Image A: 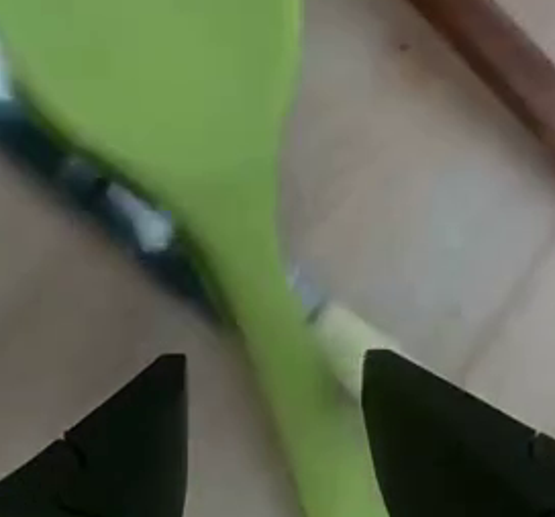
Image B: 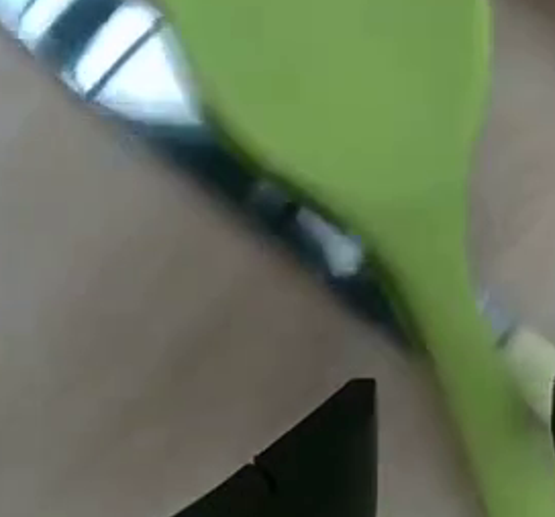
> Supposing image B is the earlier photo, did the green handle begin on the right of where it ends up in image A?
yes
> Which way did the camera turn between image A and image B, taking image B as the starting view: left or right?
right
